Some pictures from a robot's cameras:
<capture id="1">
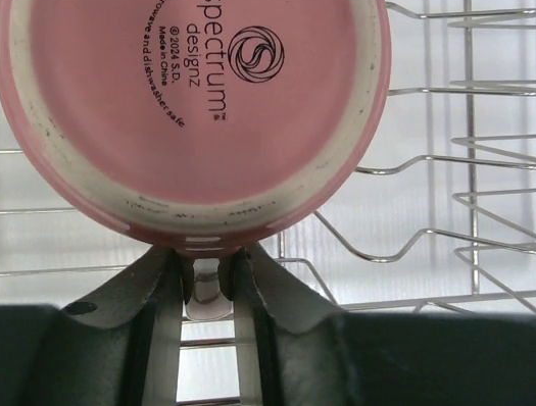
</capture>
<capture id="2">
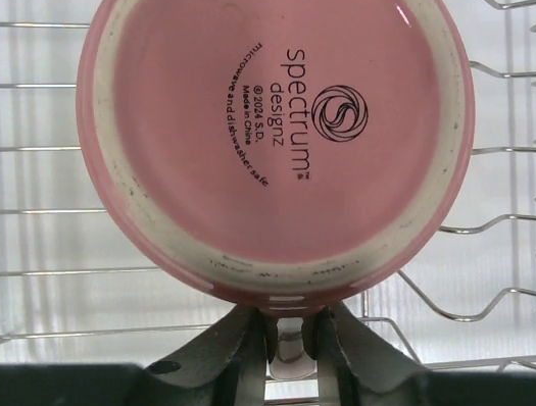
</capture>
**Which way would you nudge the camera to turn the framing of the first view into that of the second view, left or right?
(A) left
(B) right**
A

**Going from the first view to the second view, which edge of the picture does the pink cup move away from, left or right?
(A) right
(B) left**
B

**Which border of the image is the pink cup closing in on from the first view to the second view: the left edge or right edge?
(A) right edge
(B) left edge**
A

